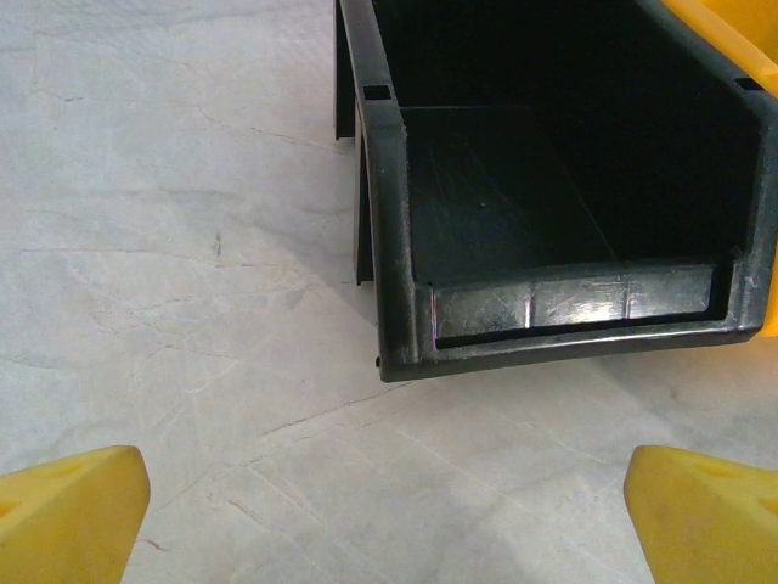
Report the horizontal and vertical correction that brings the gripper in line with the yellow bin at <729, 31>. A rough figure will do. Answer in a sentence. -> To point right at the yellow bin at <729, 31>, I need to shift 12cm to the right and 8cm up.
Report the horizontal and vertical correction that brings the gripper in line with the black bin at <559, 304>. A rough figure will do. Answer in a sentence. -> To point right at the black bin at <559, 304>, I need to shift 5cm to the right and 1cm up.
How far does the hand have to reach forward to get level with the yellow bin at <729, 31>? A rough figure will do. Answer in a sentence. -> Counting only the direction the gripper points, the yellow bin at <729, 31> is ahead of the jaw tips by 11cm.
